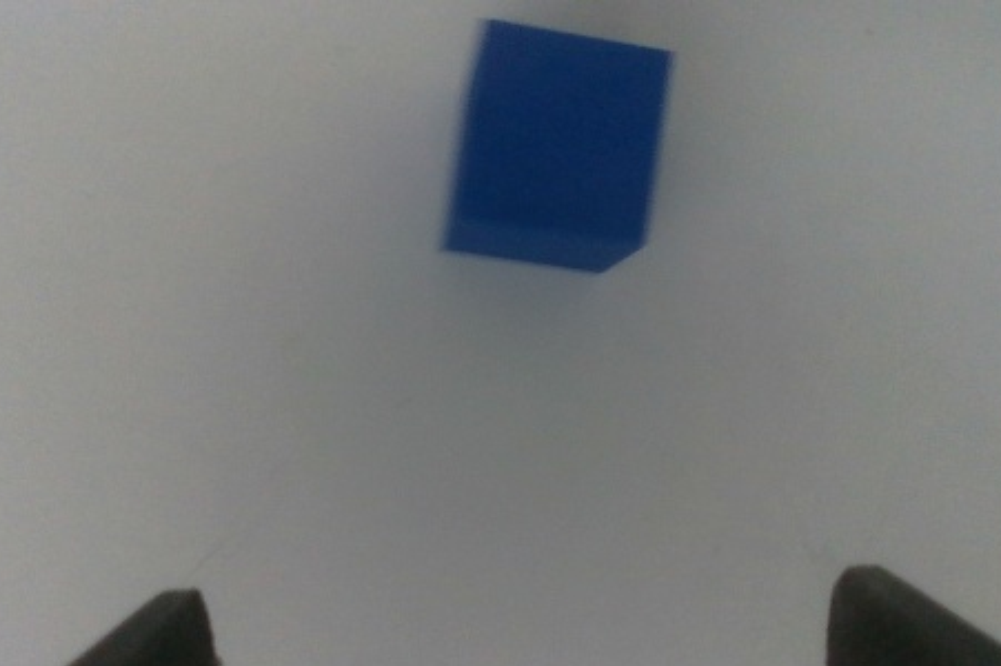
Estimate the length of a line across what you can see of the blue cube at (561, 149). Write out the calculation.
Physical size ≈ 4.9 cm
Endpoints: (459, 133), (656, 165)
Size in pixels = √((656 - 459)² + (165 - 133)²) = 200 px
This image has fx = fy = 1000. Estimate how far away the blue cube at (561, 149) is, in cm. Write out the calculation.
Distance = focal length × physical size / size in pixels = 1000 × 4.9 / 200 = 24.5 cm
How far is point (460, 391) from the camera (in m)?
0.291
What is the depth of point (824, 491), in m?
0.306
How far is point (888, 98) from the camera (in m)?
0.314
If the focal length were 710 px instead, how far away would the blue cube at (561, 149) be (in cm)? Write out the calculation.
Distance = focal length × physical size / size in pixels = 710 × 4.9 / 200 = 17.4 cm
